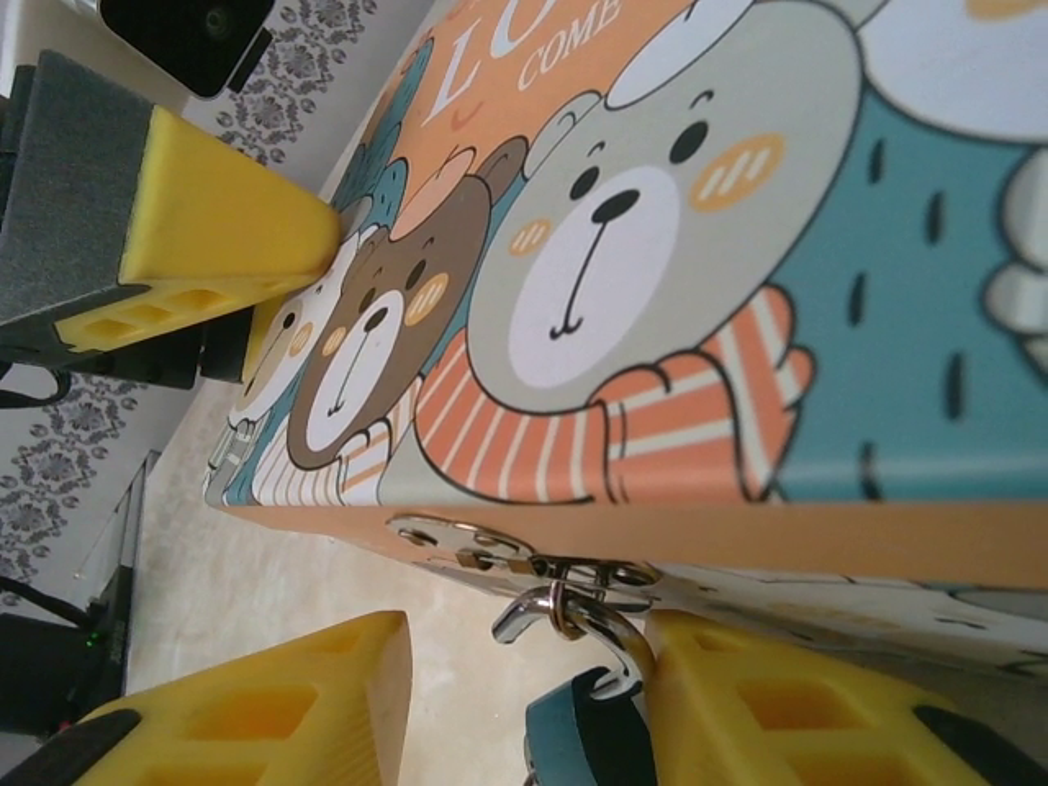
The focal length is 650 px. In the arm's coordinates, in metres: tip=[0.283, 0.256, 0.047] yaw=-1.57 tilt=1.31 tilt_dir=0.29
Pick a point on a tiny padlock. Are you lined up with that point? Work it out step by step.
Tiny padlock: at (593, 739)
Going straight down, the gripper lands at: (595, 667)
Error right in the image ≈ 0.000 m
Error up in the image ≈ -0.011 m
Image right, in the arm's axes = (cos(yaw), sin(yaw)) = (cos(-1.57), sin(-1.57)) = (0.001, -1.000)
Image up, in the arm's axes = (-sin(yaw), cos(yaw)) = (1.000, 0.001)
Move = error right * image right + error up * image up = 0.000 * (0.001, -1.000) + (-0.011) * (1.000, 0.001) = (-0.011, 0.000) m
New position = tip + move = (0.283, 0.256) + (-0.011, 0.000) = (0.272, 0.256) m
Distance to move = sqrt((-0.011)^2 + 0.000^2) = 0.011 m
Lined up (within 0.02 m)? 0.011 < 0.02, so yes
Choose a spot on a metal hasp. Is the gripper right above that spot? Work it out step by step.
Metal hasp: at (493, 549)
Going straight down, the gripper lands at: (595, 667)
Error right in the image ≈ 0.016 m, ignoring height (the point only appears left of the landing spot because of the viewpoint)
Error up in the image ≈ 0.001 m
Image right, in the arm's axes = (cos(yaw), sin(yaw)) = (cos(-1.57), sin(-1.57)) = (0.001, -1.000)
Image up, in the arm's axes = (-sin(yaw), cos(yaw)) = (1.000, 0.001)
Move = error right * image right + error up * image up = 0.016 * (0.001, -1.000) + 0.001 * (1.000, 0.001) = (0.001, -0.016) m
New position = tip + move = (0.283, 0.256) + (0.001, -0.016) = (0.284, 0.240) m
Distance to move = sqrt(0.001^2 + (-0.016)^2) = 0.016 m
Lined up (within 0.02 m)? 0.016 < 0.02, so yes
